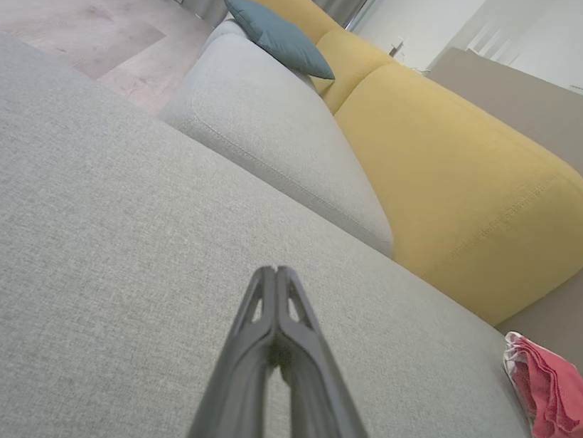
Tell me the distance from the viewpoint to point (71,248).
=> 19.8 centimetres
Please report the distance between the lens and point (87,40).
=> 135.9 centimetres
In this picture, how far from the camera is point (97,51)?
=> 134.0 centimetres
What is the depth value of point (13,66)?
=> 30.9 centimetres
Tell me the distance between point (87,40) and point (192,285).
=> 153.9 centimetres
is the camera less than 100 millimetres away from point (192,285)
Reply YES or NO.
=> NO
